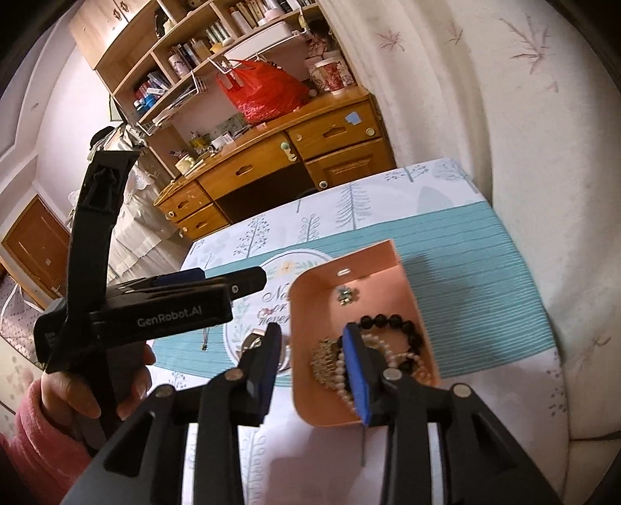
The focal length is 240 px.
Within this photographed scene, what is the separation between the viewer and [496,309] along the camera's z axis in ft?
0.631

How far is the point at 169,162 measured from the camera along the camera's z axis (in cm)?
116.6

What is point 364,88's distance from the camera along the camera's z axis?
73.5cm

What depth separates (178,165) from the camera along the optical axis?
1.027 meters

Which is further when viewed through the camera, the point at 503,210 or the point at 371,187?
the point at 371,187

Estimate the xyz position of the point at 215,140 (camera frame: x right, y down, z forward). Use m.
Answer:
(-0.501, -0.663, 1.043)

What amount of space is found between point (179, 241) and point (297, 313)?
132.3cm

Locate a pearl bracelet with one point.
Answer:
(385, 349)

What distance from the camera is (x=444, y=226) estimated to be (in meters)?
0.286

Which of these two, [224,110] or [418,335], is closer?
[418,335]

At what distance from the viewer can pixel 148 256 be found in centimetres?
126.3

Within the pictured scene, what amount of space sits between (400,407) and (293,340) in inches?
7.12

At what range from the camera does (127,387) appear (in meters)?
0.111

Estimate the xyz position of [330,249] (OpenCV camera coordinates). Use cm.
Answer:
(2.7, -2.7, 35.4)

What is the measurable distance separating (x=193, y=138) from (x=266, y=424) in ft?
5.136

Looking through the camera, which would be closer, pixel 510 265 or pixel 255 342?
pixel 510 265

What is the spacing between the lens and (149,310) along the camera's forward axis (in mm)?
98
